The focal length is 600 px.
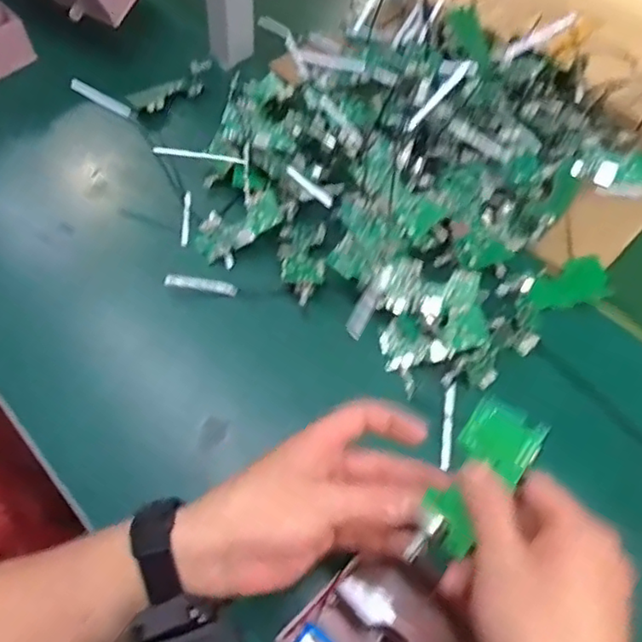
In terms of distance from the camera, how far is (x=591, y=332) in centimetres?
54.2

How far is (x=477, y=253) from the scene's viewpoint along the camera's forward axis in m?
0.539

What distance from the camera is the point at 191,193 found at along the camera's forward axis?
1.910 ft

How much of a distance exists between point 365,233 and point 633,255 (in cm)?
27.3

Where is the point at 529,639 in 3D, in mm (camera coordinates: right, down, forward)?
(90, 139, 277)

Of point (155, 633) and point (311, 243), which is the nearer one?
point (155, 633)

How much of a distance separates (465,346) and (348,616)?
0.222 metres

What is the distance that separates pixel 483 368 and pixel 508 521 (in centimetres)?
19.5

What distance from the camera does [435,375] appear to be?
50.1 cm

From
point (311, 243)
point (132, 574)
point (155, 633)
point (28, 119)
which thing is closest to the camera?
point (155, 633)

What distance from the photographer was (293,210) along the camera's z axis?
0.568m

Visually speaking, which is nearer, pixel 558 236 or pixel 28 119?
pixel 558 236

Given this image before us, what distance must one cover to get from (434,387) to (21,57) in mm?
608

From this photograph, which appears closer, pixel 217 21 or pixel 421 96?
pixel 421 96

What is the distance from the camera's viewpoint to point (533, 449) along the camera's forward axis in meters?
0.349

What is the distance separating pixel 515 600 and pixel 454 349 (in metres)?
0.241

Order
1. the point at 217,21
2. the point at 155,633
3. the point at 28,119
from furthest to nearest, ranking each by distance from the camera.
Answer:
the point at 28,119 → the point at 217,21 → the point at 155,633

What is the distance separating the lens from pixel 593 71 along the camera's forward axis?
0.688m

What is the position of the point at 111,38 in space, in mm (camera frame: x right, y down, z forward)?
(-309, -416, 843)

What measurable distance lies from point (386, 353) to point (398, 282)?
0.203ft

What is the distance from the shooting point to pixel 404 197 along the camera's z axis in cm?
52.2

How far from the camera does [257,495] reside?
33.2 cm

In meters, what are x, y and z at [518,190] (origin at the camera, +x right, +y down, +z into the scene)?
(0.176, -0.118, 0.551)
